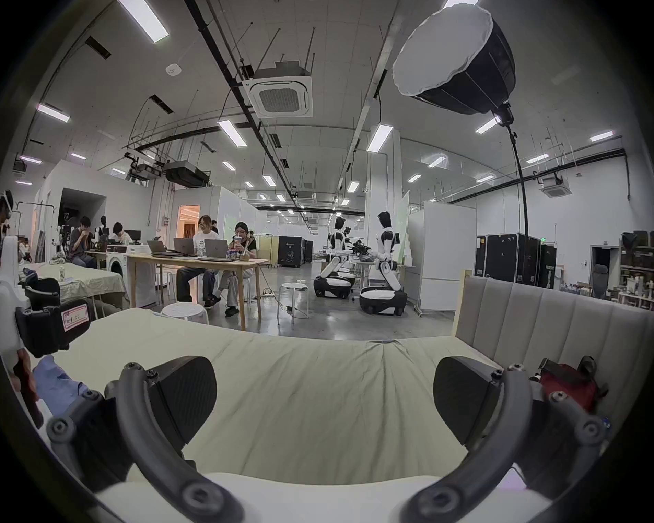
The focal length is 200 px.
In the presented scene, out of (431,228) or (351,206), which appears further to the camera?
(351,206)

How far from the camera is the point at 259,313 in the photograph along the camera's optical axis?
2.268 metres

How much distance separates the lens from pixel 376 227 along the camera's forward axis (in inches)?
222.78

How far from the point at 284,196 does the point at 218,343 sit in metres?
8.341

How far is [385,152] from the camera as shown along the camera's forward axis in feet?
17.907

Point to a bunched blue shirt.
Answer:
(55,380)

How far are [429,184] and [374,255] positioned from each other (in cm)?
646.0

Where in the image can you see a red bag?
[566, 384]

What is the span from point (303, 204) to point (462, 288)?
8.127 metres

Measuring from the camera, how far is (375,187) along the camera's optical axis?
5.643 meters

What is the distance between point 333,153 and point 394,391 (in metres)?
7.733

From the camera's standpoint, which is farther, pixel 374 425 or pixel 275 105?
pixel 275 105

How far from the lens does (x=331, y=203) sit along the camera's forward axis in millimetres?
8264

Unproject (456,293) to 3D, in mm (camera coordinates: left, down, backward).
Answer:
(-2073, 516, -2660)

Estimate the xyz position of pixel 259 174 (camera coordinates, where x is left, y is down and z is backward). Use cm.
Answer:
(282.0, -363.3, -735.9)

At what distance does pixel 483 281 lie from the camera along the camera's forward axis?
0.736m

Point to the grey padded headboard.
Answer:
[553, 318]

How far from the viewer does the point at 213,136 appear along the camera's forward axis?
5.277 meters

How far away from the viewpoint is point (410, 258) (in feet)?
10.606

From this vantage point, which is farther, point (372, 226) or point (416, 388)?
point (372, 226)
